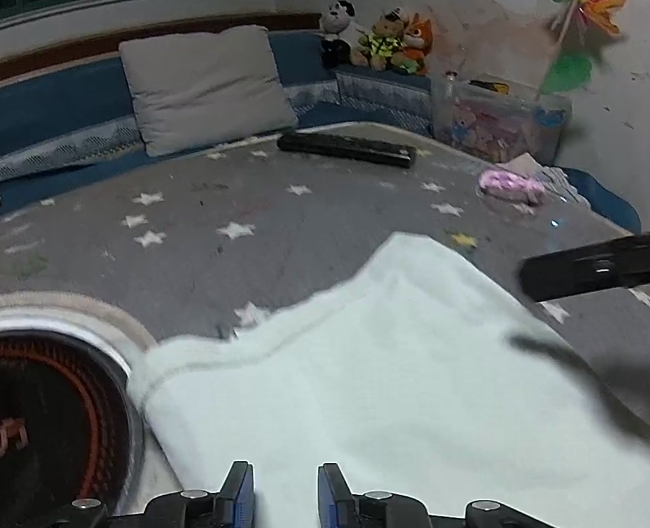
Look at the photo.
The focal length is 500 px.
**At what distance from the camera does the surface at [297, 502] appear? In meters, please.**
0.150 meters

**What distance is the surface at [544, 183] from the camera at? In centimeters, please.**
120.3 centimeters

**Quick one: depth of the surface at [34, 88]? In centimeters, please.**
150.3 centimeters

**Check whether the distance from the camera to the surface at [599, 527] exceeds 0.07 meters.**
yes

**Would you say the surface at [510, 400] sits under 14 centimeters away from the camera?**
no

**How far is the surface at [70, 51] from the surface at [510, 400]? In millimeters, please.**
2319 millimeters

